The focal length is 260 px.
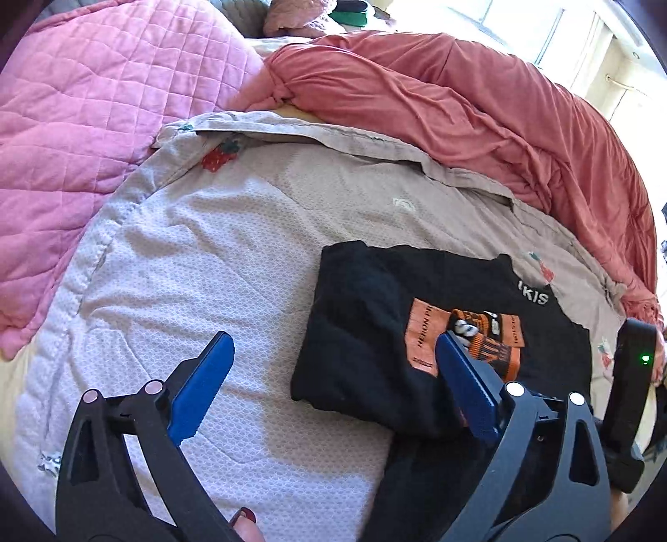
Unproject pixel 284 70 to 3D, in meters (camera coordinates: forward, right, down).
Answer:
(0.427, -0.104, -0.420)

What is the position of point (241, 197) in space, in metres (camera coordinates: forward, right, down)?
(0.259, -0.099, -0.074)

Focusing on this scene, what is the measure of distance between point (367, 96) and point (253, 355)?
1.475 ft

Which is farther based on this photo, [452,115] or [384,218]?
[452,115]

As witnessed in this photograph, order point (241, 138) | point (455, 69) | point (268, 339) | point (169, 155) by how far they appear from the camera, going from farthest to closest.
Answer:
point (455, 69), point (241, 138), point (169, 155), point (268, 339)

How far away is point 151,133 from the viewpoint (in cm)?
24.9

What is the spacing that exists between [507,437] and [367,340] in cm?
14.1

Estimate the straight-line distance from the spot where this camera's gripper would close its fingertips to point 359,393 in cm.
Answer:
6.0

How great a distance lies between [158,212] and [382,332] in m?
0.249

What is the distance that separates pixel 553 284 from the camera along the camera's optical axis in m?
0.348

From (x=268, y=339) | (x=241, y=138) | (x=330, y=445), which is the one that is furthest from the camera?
(x=241, y=138)

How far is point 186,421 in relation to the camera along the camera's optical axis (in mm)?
64

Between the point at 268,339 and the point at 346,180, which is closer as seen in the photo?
the point at 268,339

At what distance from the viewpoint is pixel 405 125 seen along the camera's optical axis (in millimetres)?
391

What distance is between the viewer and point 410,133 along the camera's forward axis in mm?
393

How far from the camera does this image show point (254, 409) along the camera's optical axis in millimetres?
160

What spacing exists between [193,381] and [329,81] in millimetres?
513

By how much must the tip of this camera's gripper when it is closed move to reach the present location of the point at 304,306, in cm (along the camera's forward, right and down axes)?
(9.4, -2.5, 0.0)

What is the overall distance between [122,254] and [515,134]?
0.706 metres

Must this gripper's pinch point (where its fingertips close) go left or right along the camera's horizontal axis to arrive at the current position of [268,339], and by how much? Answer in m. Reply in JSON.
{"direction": "left", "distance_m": 0.052}

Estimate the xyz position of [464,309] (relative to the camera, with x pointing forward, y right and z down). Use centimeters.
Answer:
(25.0, 14.3, 4.6)

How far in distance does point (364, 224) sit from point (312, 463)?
0.827 feet

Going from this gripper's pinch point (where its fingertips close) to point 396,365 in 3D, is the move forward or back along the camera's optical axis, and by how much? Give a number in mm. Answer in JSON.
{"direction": "forward", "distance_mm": 44}

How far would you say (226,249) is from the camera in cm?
23.1

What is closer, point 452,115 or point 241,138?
point 241,138

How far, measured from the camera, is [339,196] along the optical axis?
1.039 ft

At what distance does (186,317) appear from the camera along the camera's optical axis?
0.602 feet
